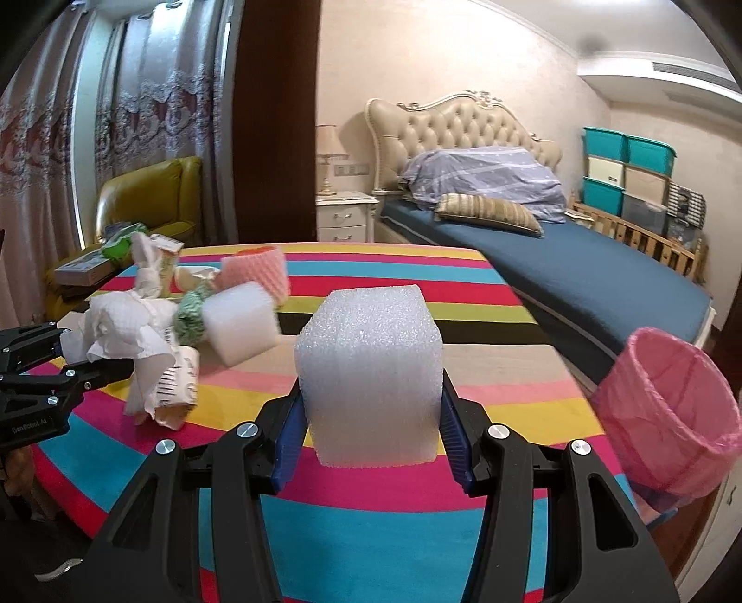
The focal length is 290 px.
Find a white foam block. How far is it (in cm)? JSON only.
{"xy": [369, 371], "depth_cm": 9.3}
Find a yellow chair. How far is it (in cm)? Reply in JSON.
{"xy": [144, 195], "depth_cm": 120.7}
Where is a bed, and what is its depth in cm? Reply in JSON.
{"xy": [557, 260], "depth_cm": 93.4}
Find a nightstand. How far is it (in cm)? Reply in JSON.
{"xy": [346, 216], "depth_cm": 172.9}
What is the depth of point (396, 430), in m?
0.101
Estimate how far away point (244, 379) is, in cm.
22.7
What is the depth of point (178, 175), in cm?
128.3
